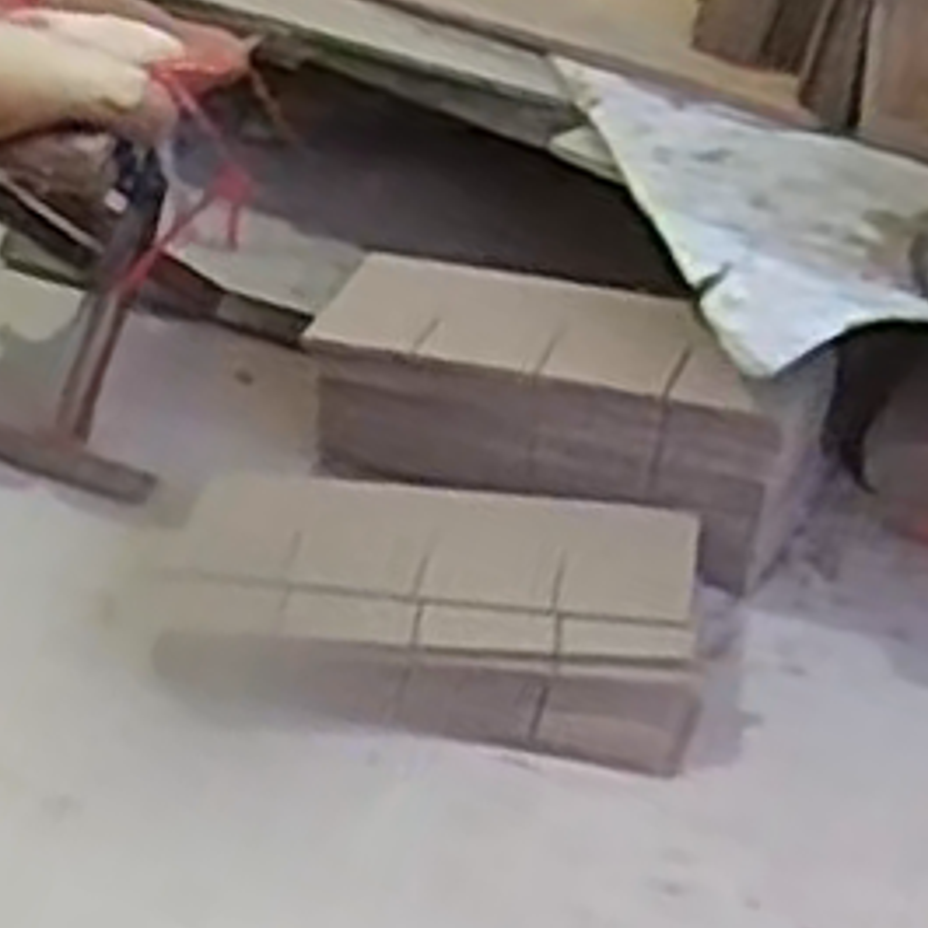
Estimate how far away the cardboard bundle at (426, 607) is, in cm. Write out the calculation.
Opposite edges: (149, 590), (699, 645)
True size ≈ 37.0 cm
Size in pixels = √((699 - 149)² + (645 - 590)²) = 553 px
Focal length ≈ 2050 px
Depth = focal length · true size / size in pixels = 2050 · 37.0 / 553 = 137.2 cm
